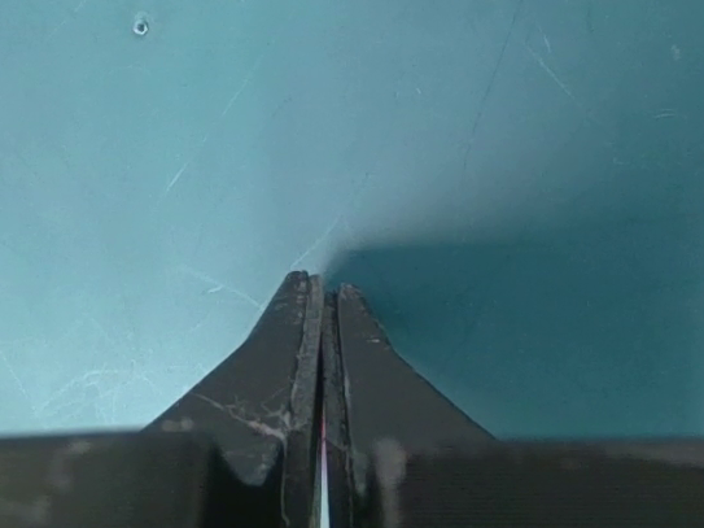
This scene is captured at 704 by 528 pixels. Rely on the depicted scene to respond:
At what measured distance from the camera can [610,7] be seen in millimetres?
128

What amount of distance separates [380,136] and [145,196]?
5.0 centimetres

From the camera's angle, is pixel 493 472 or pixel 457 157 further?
pixel 457 157

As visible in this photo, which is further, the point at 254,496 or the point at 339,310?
the point at 339,310

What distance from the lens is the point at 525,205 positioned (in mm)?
137

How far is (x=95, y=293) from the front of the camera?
0.17 m

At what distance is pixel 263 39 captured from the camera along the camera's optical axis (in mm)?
150

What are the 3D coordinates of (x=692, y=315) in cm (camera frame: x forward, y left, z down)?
(13.0, -5.2, 0.8)

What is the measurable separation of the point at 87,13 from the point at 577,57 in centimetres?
9.6

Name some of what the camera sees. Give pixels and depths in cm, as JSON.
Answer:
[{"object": "teal lid", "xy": [339, 8], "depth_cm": 14.4}]

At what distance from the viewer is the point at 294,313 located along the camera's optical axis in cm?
12.2

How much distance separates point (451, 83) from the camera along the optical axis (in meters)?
0.14

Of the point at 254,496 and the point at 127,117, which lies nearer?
the point at 254,496

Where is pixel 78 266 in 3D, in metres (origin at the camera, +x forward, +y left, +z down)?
(0.172, 0.056, 0.000)

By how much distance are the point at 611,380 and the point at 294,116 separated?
0.230ft

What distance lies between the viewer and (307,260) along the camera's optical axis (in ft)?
0.50

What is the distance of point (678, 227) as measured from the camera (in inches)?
5.07

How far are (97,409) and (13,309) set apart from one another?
0.095 feet
